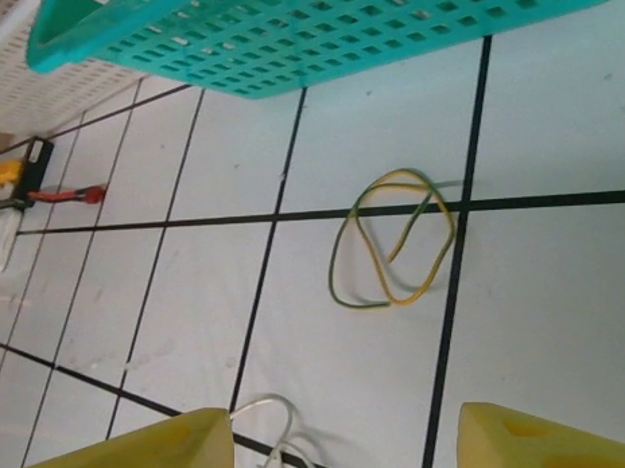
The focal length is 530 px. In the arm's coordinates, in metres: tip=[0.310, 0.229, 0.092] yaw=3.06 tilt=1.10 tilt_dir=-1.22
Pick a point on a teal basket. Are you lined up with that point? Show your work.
Teal basket: pixel (245, 3)
Going straight down, the gripper lands at: (530, 460)
Gap right in the picture ≈ -0.035 m
Gap up in the picture ≈ 0.138 m
Picture right, in the arm's axes = (cos(yaw), sin(yaw)) = (cos(3.06), sin(3.06)) = (-0.997, 0.082)
Picture up, in the arm's axes = (-sin(yaw), cos(yaw)) = (-0.082, -0.997)
Move = gap right × picture right + gap up × picture up = -0.035 × (-0.997, 0.082) + 0.138 × (-0.082, -0.997) = (0.024, -0.140) m
New position = tip + move = (0.310, 0.229) + (0.024, -0.140) = (0.334, 0.089) m
Distance to move = √(0.024² + (-0.140)²) = 0.142 m
Lined up (within 0.02 m)? 0.142 ≥ 0.02, so no
